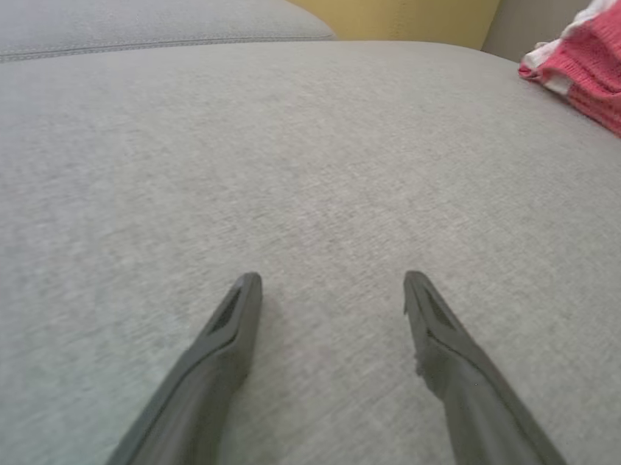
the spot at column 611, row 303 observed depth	12.9 cm
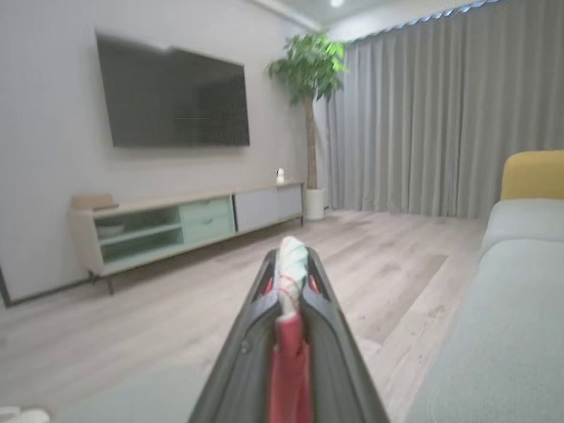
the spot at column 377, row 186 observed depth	364.5 cm
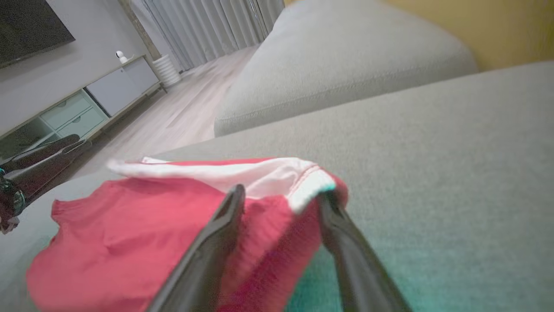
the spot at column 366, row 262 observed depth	6.6 cm
